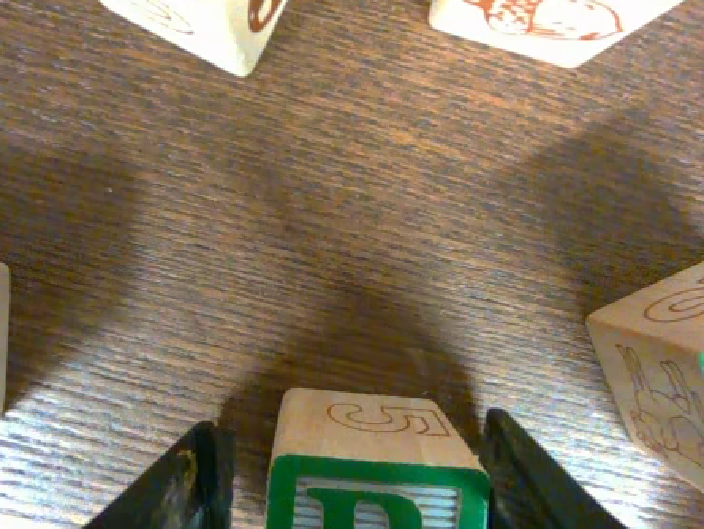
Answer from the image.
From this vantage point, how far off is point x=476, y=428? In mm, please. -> 101 mm
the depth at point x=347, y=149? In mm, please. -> 97 mm
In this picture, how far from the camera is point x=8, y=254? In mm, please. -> 93 mm
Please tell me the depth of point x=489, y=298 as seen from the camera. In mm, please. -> 100 mm
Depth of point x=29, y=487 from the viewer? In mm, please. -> 96 mm
